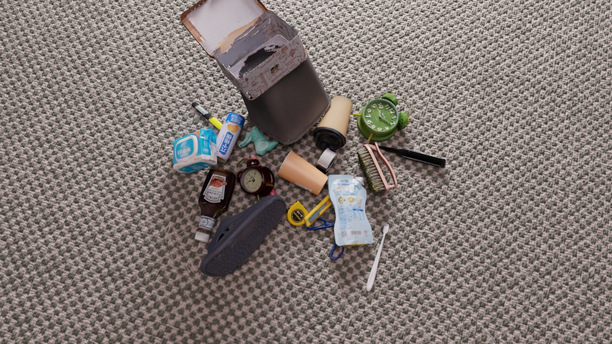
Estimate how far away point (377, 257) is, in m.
1.129
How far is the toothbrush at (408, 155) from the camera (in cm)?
121.1
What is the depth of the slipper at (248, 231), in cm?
111.7
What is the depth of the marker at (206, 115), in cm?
124.1
